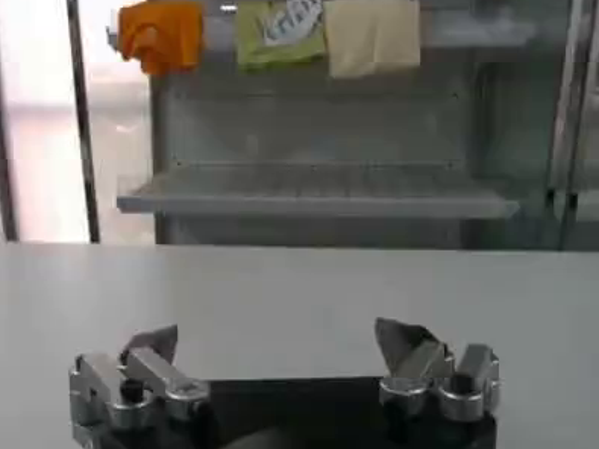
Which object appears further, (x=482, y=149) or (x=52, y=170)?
(x=52, y=170)

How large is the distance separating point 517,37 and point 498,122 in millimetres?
344

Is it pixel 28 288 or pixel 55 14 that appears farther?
pixel 55 14

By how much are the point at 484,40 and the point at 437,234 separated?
586mm

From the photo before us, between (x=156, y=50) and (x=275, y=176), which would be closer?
(x=156, y=50)

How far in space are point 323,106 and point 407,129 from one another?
0.800 ft

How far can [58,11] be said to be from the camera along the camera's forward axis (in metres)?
1.638

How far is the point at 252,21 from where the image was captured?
1048 millimetres

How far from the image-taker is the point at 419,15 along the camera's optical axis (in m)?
1.031

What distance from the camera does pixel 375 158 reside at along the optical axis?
4.826 ft

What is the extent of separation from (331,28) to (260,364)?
2.800 ft

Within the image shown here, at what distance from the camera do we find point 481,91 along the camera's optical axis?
4.552 feet

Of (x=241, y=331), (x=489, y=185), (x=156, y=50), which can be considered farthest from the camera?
(x=489, y=185)

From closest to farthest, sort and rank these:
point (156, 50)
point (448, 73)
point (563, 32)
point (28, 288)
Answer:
point (28, 288) < point (563, 32) < point (156, 50) < point (448, 73)

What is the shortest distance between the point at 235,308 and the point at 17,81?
168.6 centimetres

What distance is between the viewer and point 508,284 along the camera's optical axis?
0.499m

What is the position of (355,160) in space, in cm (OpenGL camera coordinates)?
(16.0, 18.7, -147.6)

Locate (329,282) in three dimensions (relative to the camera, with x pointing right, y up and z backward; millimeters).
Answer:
(29, -58, -502)

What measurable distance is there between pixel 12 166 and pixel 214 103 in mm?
891

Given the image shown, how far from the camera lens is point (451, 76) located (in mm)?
1401

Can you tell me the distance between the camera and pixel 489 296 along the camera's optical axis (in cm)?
47.4

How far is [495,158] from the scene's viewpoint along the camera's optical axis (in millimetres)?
1389

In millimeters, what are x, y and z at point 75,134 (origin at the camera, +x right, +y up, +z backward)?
(-798, 320, -1734)
